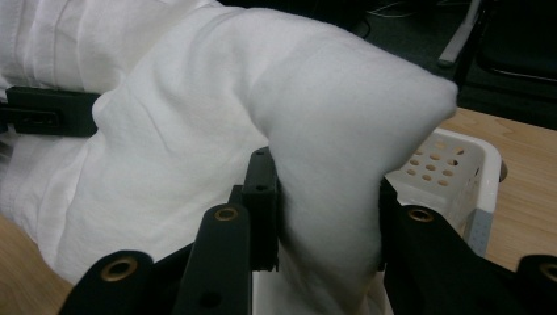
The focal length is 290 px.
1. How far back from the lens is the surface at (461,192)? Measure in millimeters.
Around 251 mm
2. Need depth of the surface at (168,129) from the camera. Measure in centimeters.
Around 13.4 cm
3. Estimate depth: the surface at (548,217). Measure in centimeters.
Around 26.2 cm
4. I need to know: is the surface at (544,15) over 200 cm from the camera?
No
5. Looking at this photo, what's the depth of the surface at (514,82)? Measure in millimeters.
Around 1188 mm
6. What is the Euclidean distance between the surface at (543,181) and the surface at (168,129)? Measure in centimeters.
Around 35.2 cm
